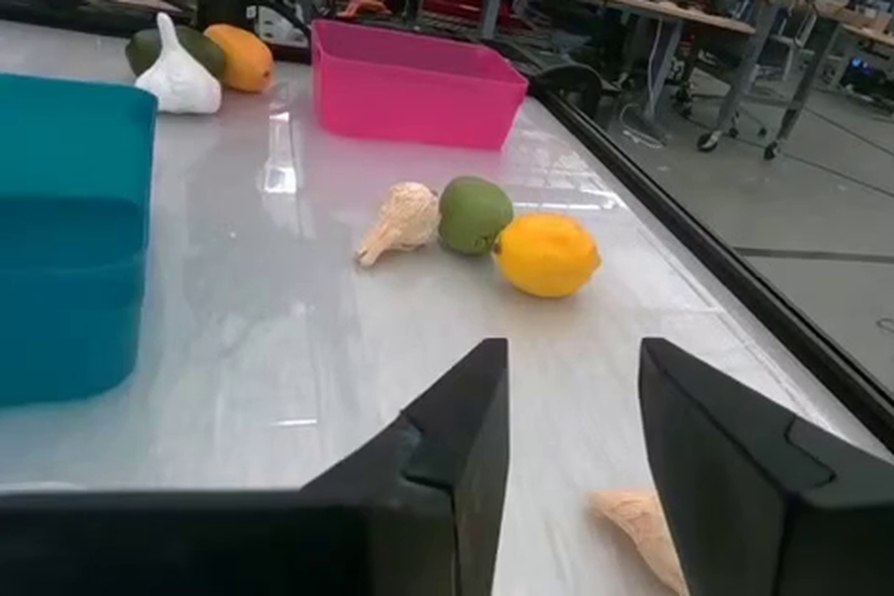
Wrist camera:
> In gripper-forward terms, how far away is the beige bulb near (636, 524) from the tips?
about 3.6 inches
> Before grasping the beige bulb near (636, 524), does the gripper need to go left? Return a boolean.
false
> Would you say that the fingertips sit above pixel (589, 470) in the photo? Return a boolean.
true
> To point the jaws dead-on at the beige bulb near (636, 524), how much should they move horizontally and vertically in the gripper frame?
1.4 inches right, then 4.9 inches down
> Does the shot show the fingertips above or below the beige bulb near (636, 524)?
above
